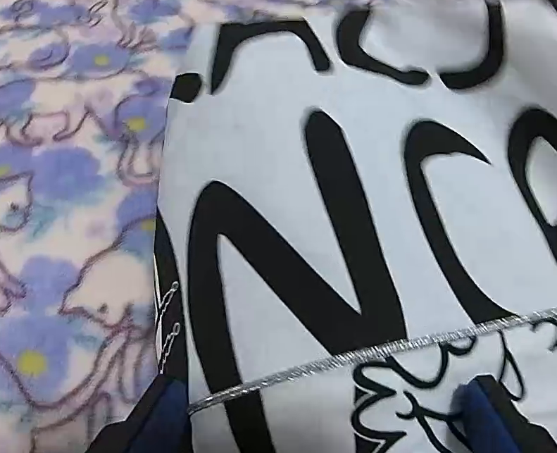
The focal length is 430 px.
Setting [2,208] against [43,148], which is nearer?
[2,208]

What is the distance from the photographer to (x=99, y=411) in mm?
154

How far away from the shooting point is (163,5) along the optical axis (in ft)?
1.156

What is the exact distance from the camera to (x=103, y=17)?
0.322 metres

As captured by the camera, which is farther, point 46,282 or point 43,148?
point 43,148

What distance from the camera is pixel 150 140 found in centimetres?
25.0

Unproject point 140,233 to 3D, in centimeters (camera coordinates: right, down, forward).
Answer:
(-6.9, 0.3, 21.0)

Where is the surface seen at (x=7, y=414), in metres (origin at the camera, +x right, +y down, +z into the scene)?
(-0.112, 0.072, 0.139)

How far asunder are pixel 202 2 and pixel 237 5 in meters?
0.036

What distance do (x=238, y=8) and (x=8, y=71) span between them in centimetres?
22.3

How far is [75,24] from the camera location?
1.004 ft

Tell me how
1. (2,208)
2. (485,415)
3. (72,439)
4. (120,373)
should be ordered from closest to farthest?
(485,415), (72,439), (120,373), (2,208)

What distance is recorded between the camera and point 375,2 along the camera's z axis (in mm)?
499

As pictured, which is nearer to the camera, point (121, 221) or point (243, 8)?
point (121, 221)

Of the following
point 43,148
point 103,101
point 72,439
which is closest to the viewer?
point 72,439

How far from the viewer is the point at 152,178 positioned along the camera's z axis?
23.4 cm

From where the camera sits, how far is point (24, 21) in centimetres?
30.0

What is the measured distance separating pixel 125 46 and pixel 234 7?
0.136 meters

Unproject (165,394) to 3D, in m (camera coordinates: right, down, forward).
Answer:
(-0.028, 0.039, 0.096)

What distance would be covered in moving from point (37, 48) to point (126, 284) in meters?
0.218

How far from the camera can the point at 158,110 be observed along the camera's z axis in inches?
10.52

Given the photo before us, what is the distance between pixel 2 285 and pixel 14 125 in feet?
0.367

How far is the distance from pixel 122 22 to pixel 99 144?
0.497 feet
